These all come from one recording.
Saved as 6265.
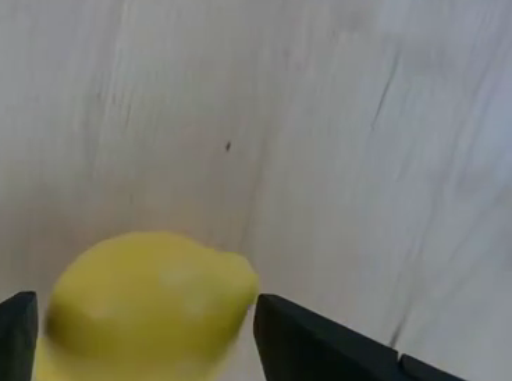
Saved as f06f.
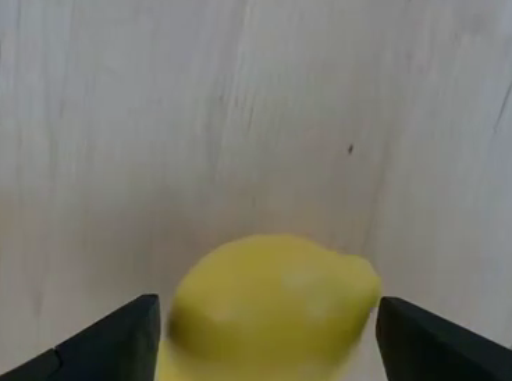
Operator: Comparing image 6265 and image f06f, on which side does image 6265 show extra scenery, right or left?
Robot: right
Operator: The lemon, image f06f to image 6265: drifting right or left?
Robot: left
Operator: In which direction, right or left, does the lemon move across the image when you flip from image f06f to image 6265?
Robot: left
